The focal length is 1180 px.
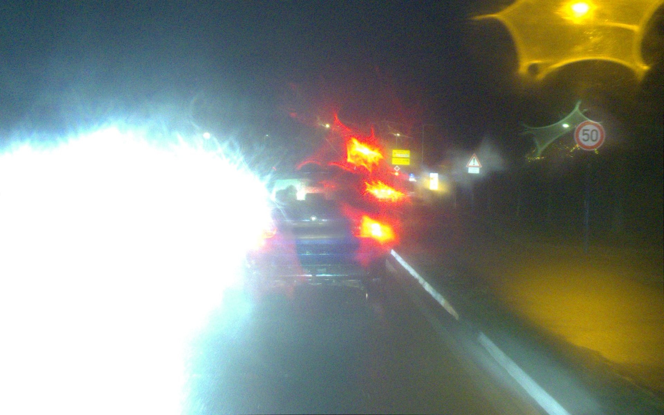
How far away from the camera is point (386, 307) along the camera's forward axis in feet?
45.2

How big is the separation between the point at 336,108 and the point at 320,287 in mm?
2078

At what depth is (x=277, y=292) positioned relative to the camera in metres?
14.1

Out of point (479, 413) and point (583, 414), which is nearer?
point (583, 414)

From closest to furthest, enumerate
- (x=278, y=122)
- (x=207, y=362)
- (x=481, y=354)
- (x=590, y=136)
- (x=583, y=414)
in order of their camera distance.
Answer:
1. (x=583, y=414)
2. (x=207, y=362)
3. (x=481, y=354)
4. (x=278, y=122)
5. (x=590, y=136)

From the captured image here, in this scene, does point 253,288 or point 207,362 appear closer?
point 207,362

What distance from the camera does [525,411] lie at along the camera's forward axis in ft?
26.3

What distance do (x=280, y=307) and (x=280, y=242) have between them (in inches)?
31.7

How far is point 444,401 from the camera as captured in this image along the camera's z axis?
8.48m

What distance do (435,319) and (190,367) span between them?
432 centimetres

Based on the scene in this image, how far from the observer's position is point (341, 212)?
1378cm

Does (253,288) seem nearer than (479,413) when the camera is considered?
No

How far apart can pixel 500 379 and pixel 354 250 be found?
15.4 ft

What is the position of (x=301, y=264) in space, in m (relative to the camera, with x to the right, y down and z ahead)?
(-0.33, 0.71, 13.74)

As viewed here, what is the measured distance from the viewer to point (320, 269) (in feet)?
45.1

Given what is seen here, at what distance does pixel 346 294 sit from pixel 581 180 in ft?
36.7

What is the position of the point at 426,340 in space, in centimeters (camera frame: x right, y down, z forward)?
(96, 135, 1176)

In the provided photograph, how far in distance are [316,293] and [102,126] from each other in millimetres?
32136

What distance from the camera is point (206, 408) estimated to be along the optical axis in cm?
795

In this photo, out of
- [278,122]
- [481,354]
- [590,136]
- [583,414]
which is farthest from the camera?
[590,136]

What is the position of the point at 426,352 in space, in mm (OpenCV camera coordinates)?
(870, 1341, 10700)

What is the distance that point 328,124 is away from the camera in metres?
13.8

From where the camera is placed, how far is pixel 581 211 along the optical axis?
77.9 ft
